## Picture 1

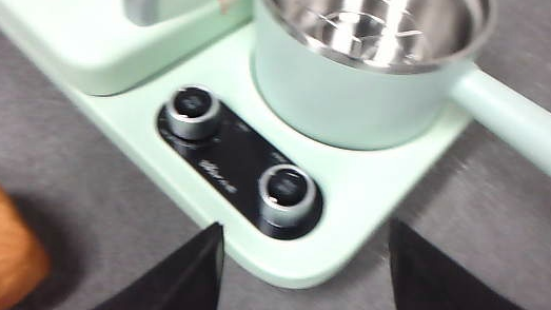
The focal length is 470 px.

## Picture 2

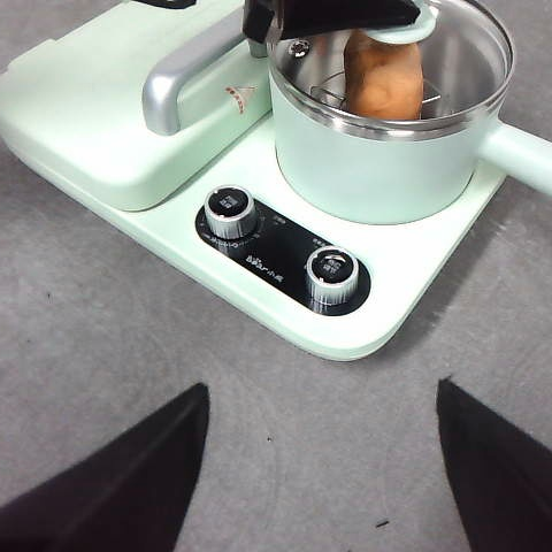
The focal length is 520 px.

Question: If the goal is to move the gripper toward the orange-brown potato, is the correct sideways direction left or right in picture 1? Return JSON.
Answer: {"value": "left"}

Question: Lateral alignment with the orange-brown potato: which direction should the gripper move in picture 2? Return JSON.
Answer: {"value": "right"}

